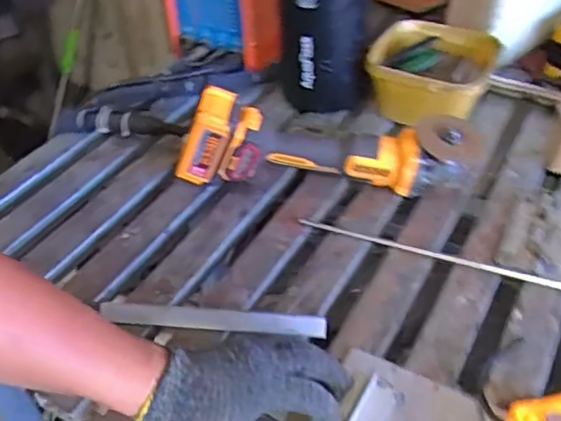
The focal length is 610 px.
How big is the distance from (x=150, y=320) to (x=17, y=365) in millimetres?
203

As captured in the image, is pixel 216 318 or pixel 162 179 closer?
pixel 216 318

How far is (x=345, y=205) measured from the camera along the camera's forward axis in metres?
0.759

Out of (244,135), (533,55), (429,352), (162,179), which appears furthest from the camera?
(533,55)

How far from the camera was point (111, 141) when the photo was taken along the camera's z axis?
35.09 inches

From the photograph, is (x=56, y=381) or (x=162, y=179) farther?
(x=162, y=179)

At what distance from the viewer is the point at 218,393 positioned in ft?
1.589

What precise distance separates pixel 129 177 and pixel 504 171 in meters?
0.505

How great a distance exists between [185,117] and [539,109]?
0.526m

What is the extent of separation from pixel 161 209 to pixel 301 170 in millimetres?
187

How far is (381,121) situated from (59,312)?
569 millimetres

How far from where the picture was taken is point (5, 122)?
1631 millimetres

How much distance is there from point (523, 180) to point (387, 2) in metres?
0.489

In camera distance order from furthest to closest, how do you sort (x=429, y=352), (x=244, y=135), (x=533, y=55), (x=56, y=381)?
(x=533, y=55) > (x=244, y=135) > (x=429, y=352) > (x=56, y=381)

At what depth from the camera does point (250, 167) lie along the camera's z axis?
30.25 inches

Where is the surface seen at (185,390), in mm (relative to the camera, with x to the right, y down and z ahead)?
(-75, 143, 480)

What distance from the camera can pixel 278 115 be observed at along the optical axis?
0.955 m

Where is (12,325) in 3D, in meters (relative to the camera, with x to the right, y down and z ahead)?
(-0.190, 0.082, 0.433)

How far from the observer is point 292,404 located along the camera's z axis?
0.504 meters

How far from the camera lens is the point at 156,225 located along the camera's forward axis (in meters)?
0.773

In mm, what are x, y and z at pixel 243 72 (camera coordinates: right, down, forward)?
(-58, -218, 966)

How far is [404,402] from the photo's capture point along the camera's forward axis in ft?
1.818

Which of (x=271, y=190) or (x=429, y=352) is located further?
(x=271, y=190)
